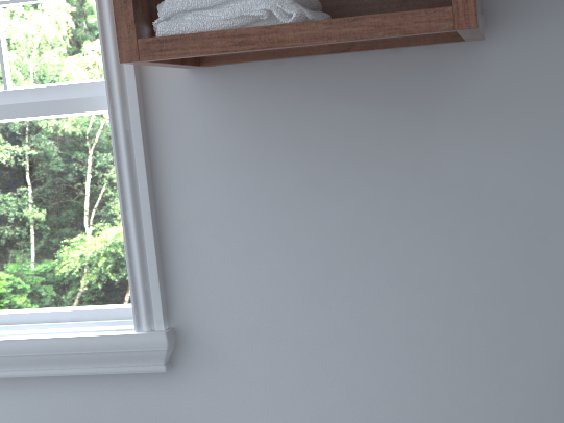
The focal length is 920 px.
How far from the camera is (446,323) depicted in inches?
78.0

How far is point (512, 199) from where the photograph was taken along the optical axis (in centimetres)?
192

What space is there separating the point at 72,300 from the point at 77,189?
166 centimetres

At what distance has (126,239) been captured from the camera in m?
2.12

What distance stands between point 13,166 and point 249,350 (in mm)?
12597

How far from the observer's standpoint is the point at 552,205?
1897 millimetres

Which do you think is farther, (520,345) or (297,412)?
(297,412)

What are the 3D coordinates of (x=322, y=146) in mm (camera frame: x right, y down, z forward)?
(89, -141, 2003)

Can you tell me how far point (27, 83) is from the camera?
14.3m

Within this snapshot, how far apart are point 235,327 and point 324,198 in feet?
1.19

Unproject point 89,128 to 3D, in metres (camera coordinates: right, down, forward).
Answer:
(-2.89, -1.24, 14.24)

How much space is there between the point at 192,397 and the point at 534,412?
30.6 inches

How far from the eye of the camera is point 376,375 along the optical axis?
2.04m

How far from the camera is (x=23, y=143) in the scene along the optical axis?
1411 cm

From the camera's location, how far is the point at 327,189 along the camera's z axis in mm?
2013

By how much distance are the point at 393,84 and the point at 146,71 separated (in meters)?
0.55

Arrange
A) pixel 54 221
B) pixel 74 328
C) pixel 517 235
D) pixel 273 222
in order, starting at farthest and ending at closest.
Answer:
1. pixel 54 221
2. pixel 74 328
3. pixel 273 222
4. pixel 517 235

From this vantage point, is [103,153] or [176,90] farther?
[103,153]

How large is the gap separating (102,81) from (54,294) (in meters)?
12.2

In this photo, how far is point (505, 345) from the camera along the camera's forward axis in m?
1.96

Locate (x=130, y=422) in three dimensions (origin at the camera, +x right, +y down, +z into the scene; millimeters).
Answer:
(-354, 496, 2198)

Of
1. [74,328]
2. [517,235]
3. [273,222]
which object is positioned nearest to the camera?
[517,235]

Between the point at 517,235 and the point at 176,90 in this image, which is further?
the point at 176,90
